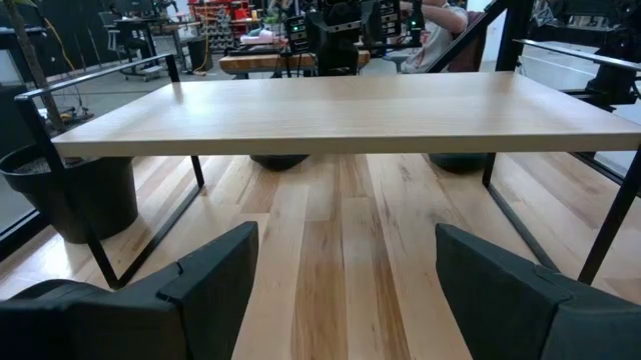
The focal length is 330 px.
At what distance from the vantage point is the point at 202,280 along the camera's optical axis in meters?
0.065

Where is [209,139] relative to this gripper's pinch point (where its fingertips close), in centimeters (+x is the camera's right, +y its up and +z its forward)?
(-8.8, 4.9, 11.3)

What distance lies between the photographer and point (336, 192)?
17.09 inches

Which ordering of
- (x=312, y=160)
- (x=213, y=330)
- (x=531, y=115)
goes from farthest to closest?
1. (x=312, y=160)
2. (x=531, y=115)
3. (x=213, y=330)

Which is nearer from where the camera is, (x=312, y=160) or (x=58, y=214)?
(x=58, y=214)

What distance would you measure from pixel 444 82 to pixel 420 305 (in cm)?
20.9

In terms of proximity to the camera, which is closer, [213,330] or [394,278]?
[213,330]

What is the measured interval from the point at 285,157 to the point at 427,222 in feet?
0.833

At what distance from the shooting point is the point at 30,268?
12.90 inches

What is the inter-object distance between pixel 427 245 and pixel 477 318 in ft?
0.864

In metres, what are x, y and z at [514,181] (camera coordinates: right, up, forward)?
(0.259, 0.002, 0.436)

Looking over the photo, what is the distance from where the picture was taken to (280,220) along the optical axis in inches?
15.15

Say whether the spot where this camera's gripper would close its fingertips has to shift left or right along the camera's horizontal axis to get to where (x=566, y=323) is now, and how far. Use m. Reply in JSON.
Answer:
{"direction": "right", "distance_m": 0.033}

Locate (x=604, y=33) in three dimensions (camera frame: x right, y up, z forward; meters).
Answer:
(0.576, 0.306, 0.658)

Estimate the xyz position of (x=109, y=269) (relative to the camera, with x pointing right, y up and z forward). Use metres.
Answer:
(-0.194, -0.079, 0.293)

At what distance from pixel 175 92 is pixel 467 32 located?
23.06 inches

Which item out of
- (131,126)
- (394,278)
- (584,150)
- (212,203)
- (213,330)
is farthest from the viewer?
(212,203)

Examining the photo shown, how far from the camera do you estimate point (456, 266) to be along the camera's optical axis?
0.297ft

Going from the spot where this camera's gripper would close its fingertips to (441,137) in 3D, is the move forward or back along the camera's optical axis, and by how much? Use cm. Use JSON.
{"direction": "forward", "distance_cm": 9.4}

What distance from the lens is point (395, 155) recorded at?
1.719 feet

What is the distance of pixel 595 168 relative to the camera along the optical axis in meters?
0.457

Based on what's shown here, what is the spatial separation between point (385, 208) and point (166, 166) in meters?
0.364

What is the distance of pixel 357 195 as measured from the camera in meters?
0.426

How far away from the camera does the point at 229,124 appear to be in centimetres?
24.5

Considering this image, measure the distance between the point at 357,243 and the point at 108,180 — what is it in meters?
0.271

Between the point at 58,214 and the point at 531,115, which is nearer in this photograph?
the point at 531,115

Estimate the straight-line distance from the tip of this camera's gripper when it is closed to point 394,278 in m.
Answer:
0.207
